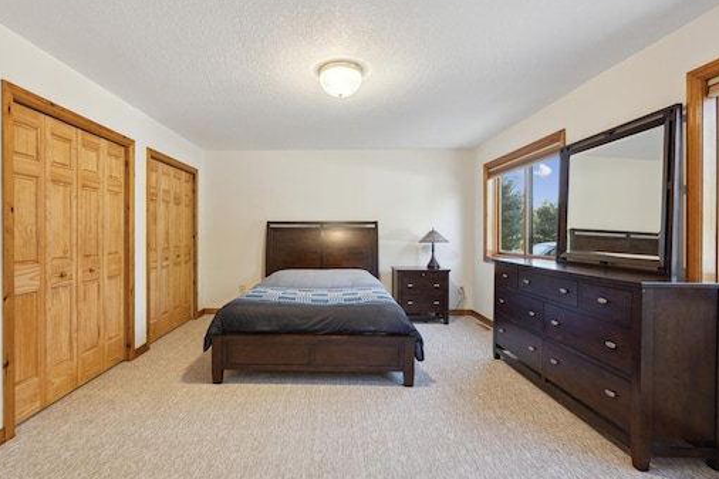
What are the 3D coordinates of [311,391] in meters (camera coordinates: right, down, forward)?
(-0.39, 1.18, 2.61)

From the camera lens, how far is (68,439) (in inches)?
73.1

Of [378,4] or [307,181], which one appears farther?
[307,181]

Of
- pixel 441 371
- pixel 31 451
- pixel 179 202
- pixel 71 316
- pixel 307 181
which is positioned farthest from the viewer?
pixel 307 181

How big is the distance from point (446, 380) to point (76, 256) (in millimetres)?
3171

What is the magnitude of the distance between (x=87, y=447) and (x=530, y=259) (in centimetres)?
389

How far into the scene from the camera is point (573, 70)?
8.95 feet

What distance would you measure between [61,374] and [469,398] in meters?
3.04

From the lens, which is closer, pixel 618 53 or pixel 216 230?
pixel 618 53

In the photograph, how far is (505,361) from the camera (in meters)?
3.36

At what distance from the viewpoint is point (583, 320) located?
2.31 meters

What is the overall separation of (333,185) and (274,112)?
176 centimetres

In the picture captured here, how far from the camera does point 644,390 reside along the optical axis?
6.23 feet

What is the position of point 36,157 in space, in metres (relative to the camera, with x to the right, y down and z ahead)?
(-2.19, -0.56, 2.06)

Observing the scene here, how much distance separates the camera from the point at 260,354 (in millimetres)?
2702

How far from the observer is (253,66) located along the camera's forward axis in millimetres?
2395

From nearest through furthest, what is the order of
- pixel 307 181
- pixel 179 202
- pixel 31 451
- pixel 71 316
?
pixel 31 451
pixel 71 316
pixel 179 202
pixel 307 181

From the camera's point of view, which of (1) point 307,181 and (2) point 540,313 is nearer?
(2) point 540,313

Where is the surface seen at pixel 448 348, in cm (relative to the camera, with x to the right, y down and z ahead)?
(90, 116, 370)

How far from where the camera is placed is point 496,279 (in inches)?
136

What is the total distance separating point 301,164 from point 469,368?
3.46 meters

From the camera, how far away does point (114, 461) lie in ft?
5.60

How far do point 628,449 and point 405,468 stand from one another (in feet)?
4.06
